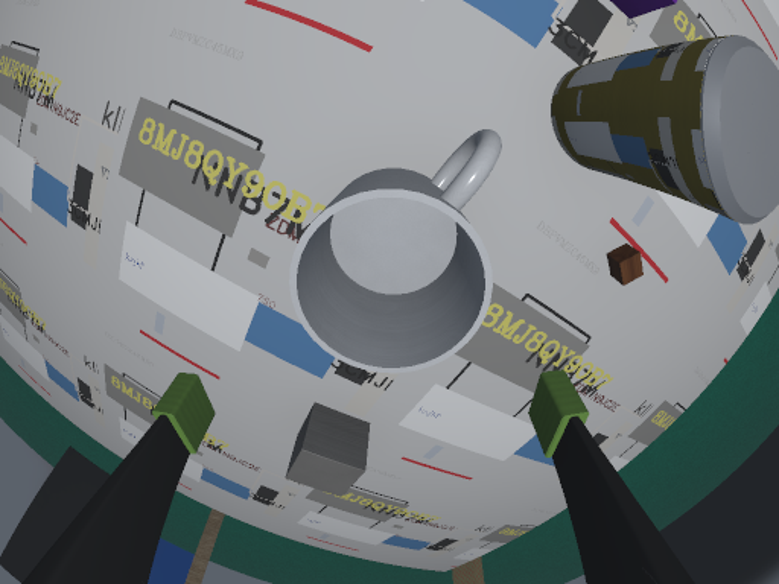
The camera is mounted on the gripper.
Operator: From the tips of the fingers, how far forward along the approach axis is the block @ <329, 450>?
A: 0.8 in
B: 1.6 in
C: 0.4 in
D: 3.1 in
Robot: D
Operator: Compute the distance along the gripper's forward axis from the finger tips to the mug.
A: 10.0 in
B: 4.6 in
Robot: B
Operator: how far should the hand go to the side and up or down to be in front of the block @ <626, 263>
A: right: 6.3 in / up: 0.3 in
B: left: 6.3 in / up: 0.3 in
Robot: A
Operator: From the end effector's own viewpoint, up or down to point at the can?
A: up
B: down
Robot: A
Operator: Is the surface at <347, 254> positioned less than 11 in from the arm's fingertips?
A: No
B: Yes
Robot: B
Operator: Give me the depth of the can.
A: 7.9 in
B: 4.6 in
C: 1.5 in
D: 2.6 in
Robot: D
